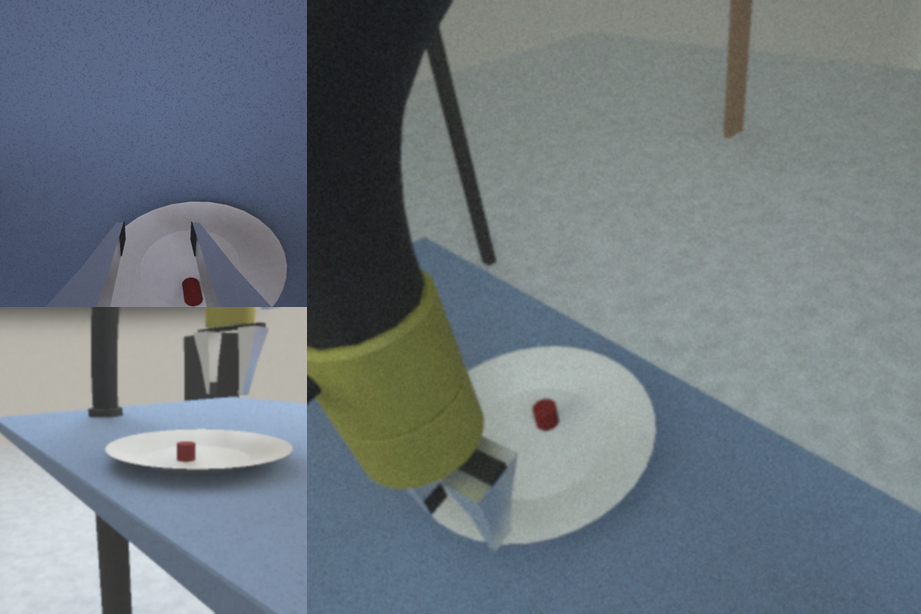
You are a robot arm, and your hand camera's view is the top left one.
**Question:** Camera-to-cap at column 192, row 291 range in cm?
**Answer:** ~25.4 centimeters

**Question:** Tell which is farther away: point column 265, row 136 or the plate at column 174, row 261.
**Answer:** the plate at column 174, row 261

**Question:** Tell me the distance between the cap at column 192, row 291 and the plate at column 174, row 261. [cm]
**Answer:** ~4.2 centimeters

**Question:** Tell me the distance from the camera to point column 283, row 283. [cm]
**Answer:** ~25.4 centimeters

**Question:** Which object has the greater depth, point column 292, row 260 or point column 132, row 77?
**Answer:** point column 292, row 260

**Question:** what is distance of point column 181, row 103 to the camera
[cm]
**Answer:** ~20.6 centimeters

